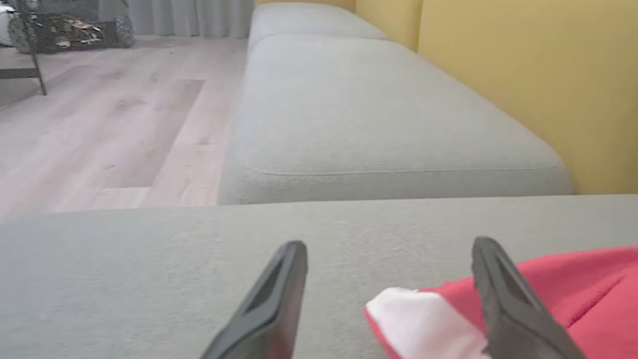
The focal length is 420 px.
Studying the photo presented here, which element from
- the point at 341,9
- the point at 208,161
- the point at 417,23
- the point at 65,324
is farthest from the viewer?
the point at 341,9

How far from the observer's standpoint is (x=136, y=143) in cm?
156.7

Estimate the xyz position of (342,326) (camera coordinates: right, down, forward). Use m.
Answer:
(0.015, 0.097, 0.270)

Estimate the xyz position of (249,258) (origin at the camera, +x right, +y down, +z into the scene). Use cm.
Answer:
(-5.6, 6.5, 35.1)

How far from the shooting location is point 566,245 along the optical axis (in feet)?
1.134

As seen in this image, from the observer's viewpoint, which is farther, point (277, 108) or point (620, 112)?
point (277, 108)

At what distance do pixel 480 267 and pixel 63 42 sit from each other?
11.044 ft

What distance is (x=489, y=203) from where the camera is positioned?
1.435ft

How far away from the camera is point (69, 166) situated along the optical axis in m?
1.400

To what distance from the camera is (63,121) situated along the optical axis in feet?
5.792

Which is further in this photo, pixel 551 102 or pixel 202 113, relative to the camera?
pixel 202 113

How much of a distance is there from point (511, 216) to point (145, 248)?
0.341 m

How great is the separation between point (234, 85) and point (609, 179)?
77.60 inches

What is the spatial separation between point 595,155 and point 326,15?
5.683 ft

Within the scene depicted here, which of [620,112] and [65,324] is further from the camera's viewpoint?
[620,112]

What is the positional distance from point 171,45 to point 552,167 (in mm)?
3072

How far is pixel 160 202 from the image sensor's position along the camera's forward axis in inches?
47.36

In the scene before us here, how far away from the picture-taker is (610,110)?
621 mm

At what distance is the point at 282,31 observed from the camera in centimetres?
170.0

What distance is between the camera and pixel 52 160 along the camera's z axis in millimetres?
1446

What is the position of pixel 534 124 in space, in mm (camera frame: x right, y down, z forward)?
(441, -117, 815)

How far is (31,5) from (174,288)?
3158 mm

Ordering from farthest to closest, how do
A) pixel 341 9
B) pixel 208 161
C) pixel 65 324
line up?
pixel 341 9 > pixel 208 161 > pixel 65 324
